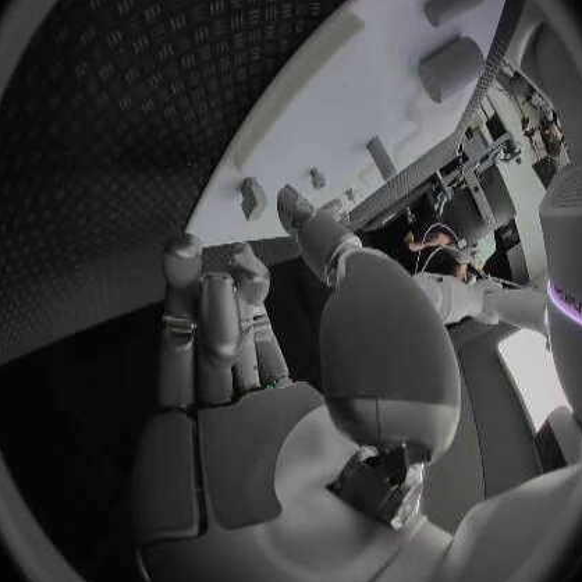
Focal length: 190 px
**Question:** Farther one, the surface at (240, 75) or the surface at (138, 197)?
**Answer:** The surface at (138, 197)

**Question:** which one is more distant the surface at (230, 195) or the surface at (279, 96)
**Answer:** The surface at (230, 195)

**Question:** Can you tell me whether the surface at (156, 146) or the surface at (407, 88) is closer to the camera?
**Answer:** The surface at (156, 146)

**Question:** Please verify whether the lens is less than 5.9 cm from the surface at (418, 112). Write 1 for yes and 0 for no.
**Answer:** 0

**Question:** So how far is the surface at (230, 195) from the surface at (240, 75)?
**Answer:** Approx. 8.4 cm

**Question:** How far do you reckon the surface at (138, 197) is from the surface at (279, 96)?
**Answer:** Approx. 10.4 cm

